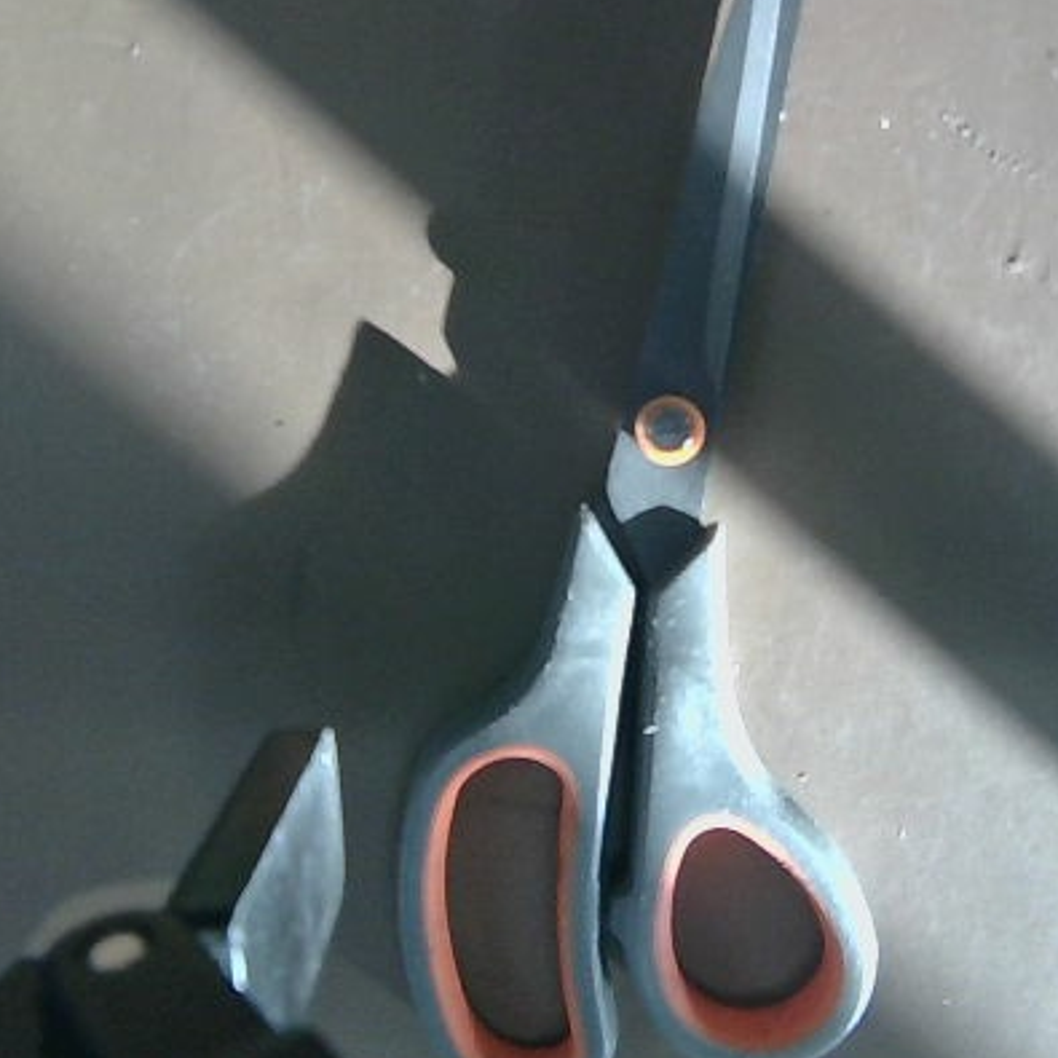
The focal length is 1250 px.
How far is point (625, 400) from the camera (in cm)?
19.4
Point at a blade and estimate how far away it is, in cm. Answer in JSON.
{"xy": [687, 349], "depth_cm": 18.8}
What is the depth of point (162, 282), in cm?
19.5
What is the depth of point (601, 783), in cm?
19.3
